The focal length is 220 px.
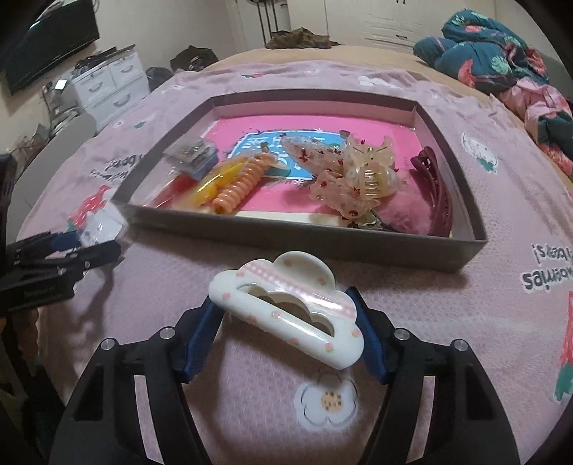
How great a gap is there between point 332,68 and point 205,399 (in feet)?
1.935

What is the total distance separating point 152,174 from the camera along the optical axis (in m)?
0.206

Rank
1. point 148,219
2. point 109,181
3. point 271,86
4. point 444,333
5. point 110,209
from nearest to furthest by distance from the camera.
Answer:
point 444,333
point 148,219
point 110,209
point 109,181
point 271,86

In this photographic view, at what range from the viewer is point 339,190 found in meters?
0.132

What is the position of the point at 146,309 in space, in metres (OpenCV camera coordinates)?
(-0.098, 0.053, 0.127)

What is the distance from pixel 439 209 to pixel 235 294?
5.79 inches

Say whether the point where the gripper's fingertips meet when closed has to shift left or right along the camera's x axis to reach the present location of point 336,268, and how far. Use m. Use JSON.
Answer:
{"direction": "right", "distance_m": 0.032}

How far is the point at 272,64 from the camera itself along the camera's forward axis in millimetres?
477

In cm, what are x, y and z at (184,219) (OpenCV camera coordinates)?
(-6.8, -1.0, 13.8)

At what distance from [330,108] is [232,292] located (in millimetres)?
268

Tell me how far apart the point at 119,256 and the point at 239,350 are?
0.436 feet

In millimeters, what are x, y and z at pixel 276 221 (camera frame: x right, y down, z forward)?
(-4, -7, 120)

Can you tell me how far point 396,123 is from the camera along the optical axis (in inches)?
9.45

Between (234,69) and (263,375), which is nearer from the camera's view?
(263,375)

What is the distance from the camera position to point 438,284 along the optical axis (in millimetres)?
118

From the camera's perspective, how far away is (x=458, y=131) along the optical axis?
209 millimetres

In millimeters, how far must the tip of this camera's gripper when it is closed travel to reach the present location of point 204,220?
69

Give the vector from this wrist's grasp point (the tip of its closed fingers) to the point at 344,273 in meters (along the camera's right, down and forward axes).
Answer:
(0.037, -0.012, 0.005)

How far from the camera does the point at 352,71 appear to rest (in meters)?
0.385

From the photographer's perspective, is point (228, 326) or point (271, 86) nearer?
point (228, 326)

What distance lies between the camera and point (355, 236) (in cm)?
11.3

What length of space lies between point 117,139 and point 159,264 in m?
0.385

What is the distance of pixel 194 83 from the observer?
47.5 cm

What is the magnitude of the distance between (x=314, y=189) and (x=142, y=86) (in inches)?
65.30

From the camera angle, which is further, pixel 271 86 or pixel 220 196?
pixel 271 86

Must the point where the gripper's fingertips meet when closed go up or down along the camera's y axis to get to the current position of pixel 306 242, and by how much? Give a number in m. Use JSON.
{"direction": "up", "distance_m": 0.032}

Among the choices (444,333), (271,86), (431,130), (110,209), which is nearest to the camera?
(444,333)
